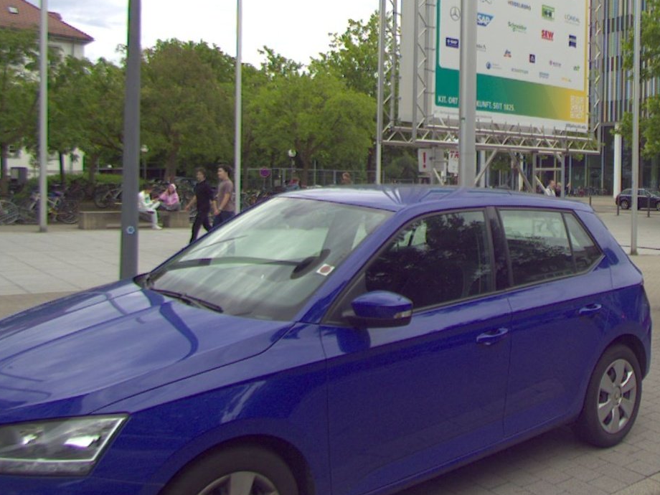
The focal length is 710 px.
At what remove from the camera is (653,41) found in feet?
85.1

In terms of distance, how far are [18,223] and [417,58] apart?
56.7 ft

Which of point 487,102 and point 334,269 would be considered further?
point 487,102

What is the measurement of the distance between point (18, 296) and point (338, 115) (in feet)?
63.2

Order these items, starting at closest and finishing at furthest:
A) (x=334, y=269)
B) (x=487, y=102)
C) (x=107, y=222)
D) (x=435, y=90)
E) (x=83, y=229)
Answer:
1. (x=334, y=269)
2. (x=435, y=90)
3. (x=487, y=102)
4. (x=83, y=229)
5. (x=107, y=222)

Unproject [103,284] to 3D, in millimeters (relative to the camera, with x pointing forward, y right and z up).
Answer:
(3654, -1062, -163)

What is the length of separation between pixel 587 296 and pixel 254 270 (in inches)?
232

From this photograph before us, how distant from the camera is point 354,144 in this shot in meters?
28.1

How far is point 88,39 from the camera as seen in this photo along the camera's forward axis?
55.8 metres

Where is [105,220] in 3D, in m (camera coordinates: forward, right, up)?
(24.78, -7.22, 0.90)

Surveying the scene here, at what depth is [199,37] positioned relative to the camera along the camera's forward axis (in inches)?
2750

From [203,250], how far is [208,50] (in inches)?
2716

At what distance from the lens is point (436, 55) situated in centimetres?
799

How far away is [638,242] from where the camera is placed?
19.8 m

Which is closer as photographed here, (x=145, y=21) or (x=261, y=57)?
(x=145, y=21)

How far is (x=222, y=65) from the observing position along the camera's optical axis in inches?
2702

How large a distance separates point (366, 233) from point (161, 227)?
20.2 meters

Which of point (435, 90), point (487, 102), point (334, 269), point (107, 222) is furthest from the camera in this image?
point (107, 222)

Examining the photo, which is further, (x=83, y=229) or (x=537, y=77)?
(x=83, y=229)

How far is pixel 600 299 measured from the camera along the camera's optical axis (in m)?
8.79

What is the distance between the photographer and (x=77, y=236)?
18.9 m

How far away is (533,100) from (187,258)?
641 centimetres

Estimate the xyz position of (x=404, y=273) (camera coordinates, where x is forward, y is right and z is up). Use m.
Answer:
(4.11, 0.44, -0.15)
